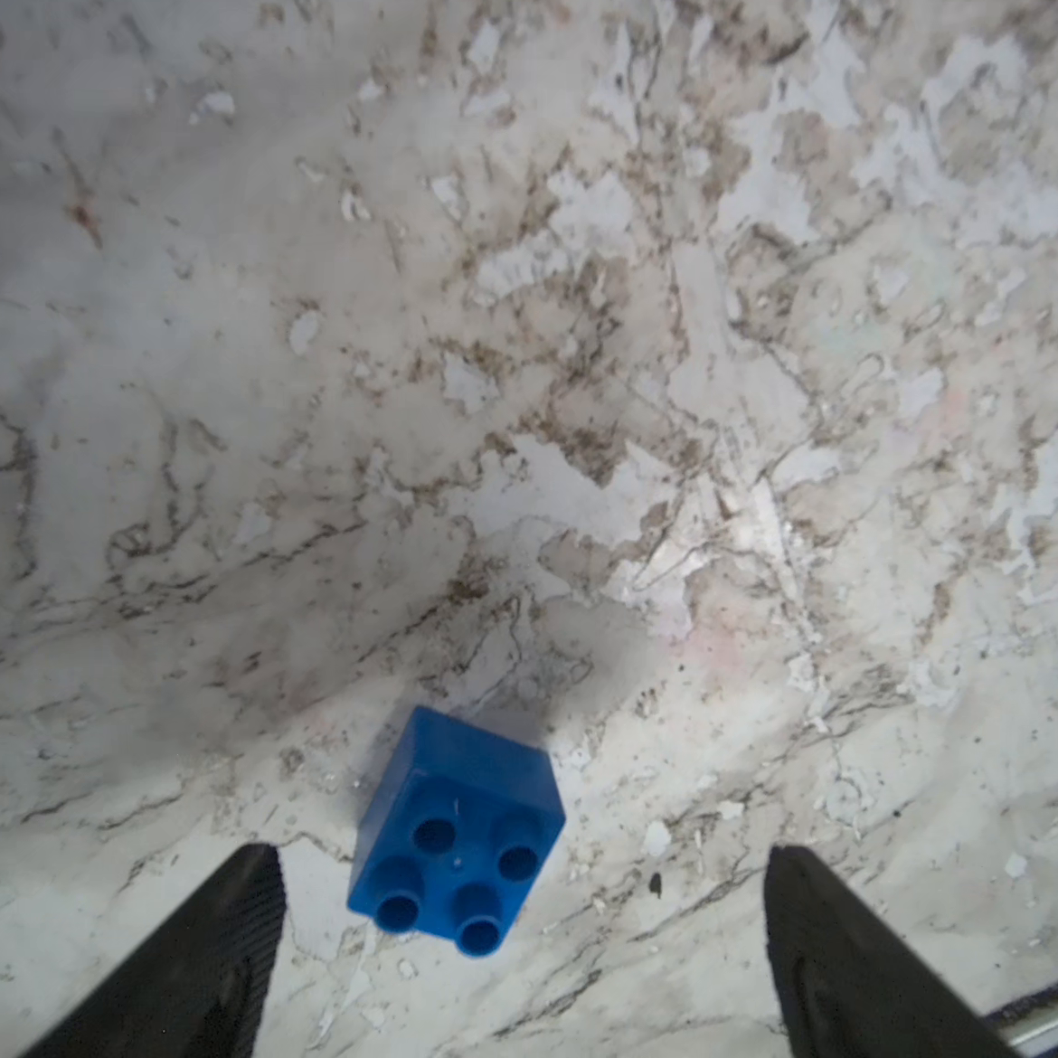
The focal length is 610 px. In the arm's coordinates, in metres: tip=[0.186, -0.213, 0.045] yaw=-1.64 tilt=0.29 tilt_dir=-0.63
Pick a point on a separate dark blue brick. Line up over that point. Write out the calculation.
Separate dark blue brick: pixel (463, 822)
Where the gripper would land: (503, 806)
Gap right in the picture ≈ -0.007 m
Gap up in the picture ≈ -0.001 m
Picture right, in the arm's axes = (cos(yaw), sin(yaw)) = (cos(-1.64), sin(-1.64)) = (-0.069, -0.998)
Picture up, in the arm's axes = (-sin(yaw), cos(yaw)) = (0.998, -0.069)
Move = gap right × picture right + gap up × picture up = -0.007 × (-0.069, -0.998) + (-0.001) × (0.998, -0.069) = (-0.001, 0.007) m
Target = tip + move = (0.186, -0.213) + (-0.001, 0.007) = (0.185, -0.206) m
Distance to move = √((-0.001)² + 0.007²) = 0.007 m
Already lined up (within 0.02 m)? 0.007 < 0.02, so yes
